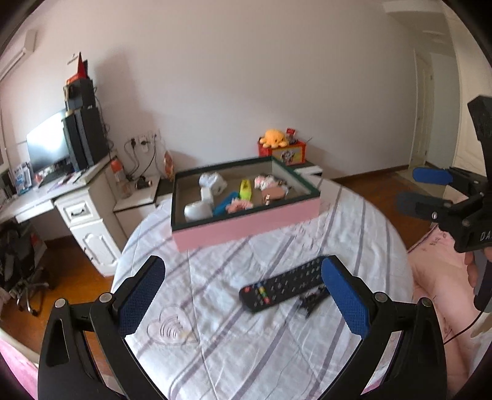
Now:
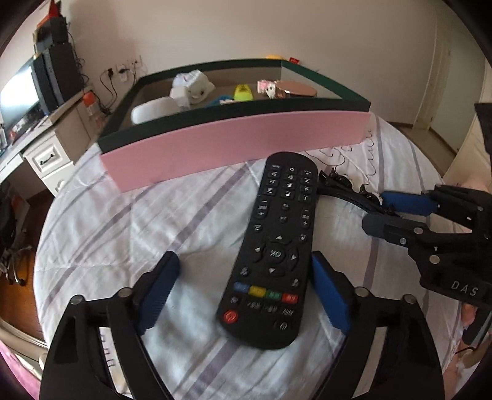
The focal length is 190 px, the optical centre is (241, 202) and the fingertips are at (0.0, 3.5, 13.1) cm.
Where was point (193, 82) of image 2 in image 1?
[213, 183]
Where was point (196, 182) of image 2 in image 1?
[221, 248]
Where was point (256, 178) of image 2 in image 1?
[252, 246]
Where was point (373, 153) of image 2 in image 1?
[325, 222]
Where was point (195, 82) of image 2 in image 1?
[214, 183]
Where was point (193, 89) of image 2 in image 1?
[213, 188]
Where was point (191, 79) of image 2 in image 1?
[212, 181]
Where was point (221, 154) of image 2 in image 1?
[234, 234]
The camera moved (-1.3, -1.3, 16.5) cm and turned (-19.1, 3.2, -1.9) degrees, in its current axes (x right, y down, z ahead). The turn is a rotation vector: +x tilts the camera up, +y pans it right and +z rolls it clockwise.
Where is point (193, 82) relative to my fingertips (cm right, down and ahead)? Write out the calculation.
Match in image 1: (213, 183)
Lens distortion: too large to triangulate
Estimated depth ≈ 22.8 cm
Right of the camera ≈ -6.9 cm
Down from the camera ≈ -17.2 cm
Offset = (right, down, depth) - fingertips = (-6.9, -17.2, 22.8) - (0.0, 3.5, 13.1) = (-6.9, -20.7, 9.7) cm
Between the fingers? no
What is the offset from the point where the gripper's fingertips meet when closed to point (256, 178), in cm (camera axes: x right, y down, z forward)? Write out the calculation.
Match in image 1: (252, 246)
Lens distortion: too large to triangulate
Estimated depth ≈ 15.8 cm
Right of the camera = (x - centre x) × depth / focal length = (256 - 241) × 15.8 / 190 = 1.2 cm
Down from the camera = (y - centre y) × depth / focal length = (178 - 202) × 15.8 / 190 = -2.0 cm
Offset = (right, down, depth) - fingertips = (1.2, -2.0, 15.8) - (0.0, 3.5, 13.1) = (1.2, -5.5, 2.7) cm
Between the fingers? no
